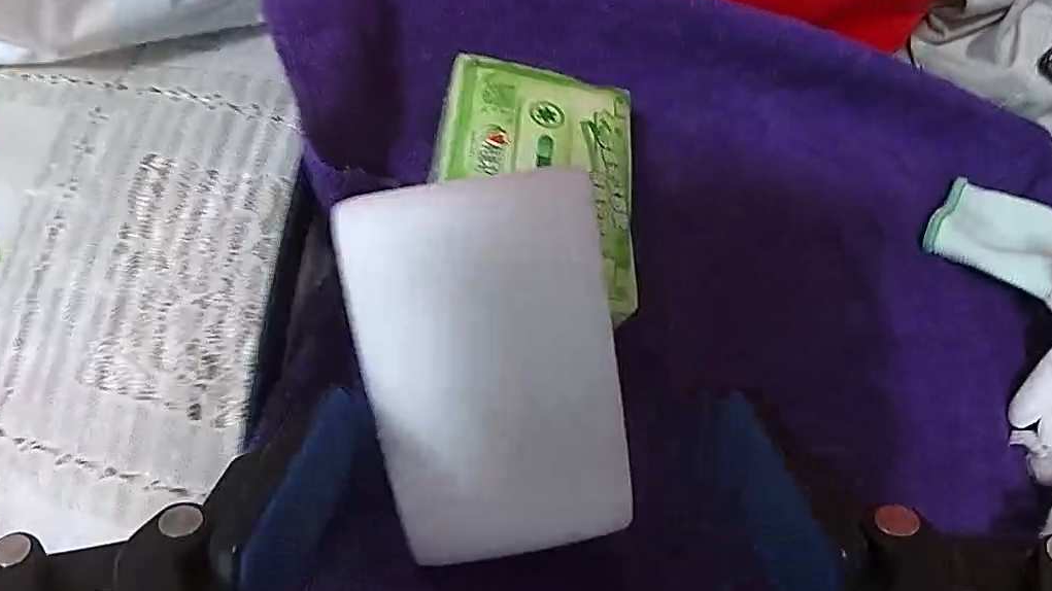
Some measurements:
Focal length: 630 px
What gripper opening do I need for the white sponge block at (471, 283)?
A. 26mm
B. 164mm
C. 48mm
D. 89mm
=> C
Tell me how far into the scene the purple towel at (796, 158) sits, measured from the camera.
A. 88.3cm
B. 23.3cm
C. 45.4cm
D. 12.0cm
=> B
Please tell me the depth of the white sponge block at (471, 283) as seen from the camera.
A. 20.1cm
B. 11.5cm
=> B
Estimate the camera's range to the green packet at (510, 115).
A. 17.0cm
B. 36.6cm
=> A
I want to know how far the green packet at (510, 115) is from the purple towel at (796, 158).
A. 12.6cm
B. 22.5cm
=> A
